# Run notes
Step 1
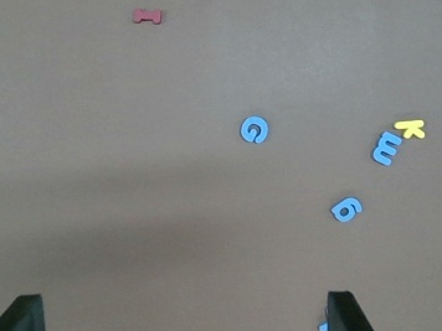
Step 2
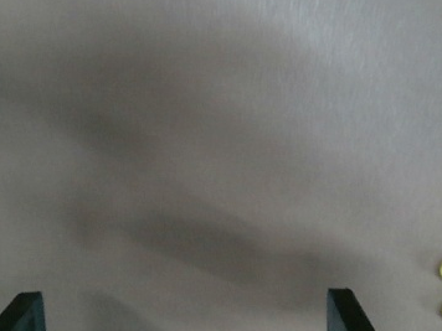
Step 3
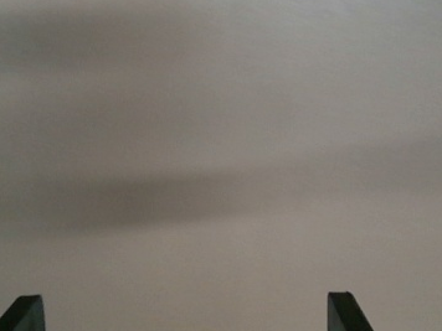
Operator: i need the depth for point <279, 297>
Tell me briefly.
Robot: The depth of point <279, 297> is 12.4 in.
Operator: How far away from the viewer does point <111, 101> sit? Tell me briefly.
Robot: The distance between the lens and point <111, 101> is 10.6 in.
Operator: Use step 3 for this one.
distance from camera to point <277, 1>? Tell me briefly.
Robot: The distance between the lens and point <277, 1> is 10.0 in.
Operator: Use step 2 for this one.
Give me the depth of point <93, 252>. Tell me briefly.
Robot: The depth of point <93, 252> is 6.7 in.
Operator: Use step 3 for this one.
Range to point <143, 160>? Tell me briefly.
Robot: Along the camera's viewing axis, point <143, 160> is 11.0 in out.
